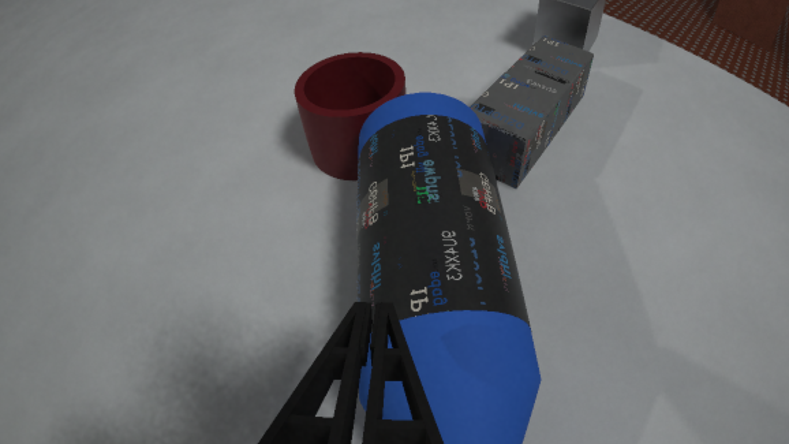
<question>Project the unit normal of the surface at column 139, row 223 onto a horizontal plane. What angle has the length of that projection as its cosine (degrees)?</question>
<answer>90 degrees</answer>
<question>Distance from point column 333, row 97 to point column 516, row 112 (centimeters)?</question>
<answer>10.2 cm</answer>
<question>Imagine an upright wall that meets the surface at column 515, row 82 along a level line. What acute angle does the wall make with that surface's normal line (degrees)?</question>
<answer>0 degrees</answer>
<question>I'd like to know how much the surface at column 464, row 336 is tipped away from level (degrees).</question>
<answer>7 degrees</answer>
